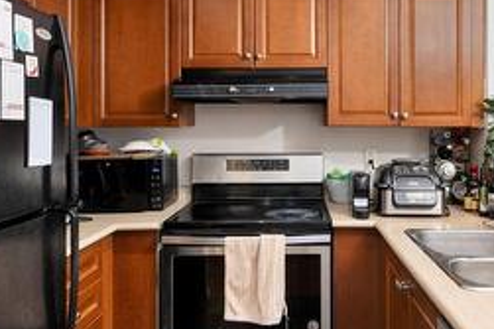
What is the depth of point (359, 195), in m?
2.174
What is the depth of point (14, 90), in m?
1.049
